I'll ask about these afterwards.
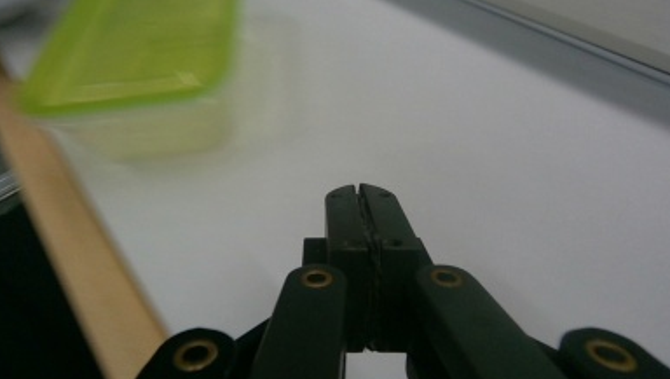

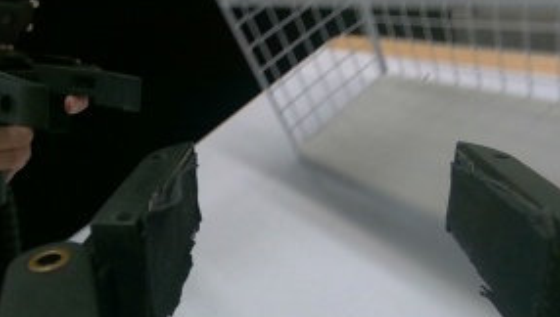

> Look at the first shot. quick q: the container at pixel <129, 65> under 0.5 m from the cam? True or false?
True
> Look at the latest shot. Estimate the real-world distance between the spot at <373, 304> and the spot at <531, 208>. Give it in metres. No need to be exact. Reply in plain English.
The segment joining the spot at <373, 304> and the spot at <531, 208> has a length of 0.26 m.
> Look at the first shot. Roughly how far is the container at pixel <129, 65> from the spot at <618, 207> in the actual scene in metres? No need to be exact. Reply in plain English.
As the crow flies, the container at pixel <129, 65> to the spot at <618, 207> is 0.32 m.
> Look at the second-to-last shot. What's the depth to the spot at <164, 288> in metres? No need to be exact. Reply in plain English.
In camera coordinates, the spot at <164, 288> has a depth of 0.17 m.
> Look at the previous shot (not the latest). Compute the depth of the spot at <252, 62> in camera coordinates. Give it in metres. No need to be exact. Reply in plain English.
The spot at <252, 62> appears at a camera distance of 0.27 m.
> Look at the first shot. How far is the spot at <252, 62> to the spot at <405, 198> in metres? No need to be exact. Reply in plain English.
The spot at <252, 62> and the spot at <405, 198> sit about 0.16 m from each other.
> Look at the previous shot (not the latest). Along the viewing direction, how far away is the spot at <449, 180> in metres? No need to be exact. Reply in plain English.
The spot at <449, 180> appears at a camera distance of 0.20 m.
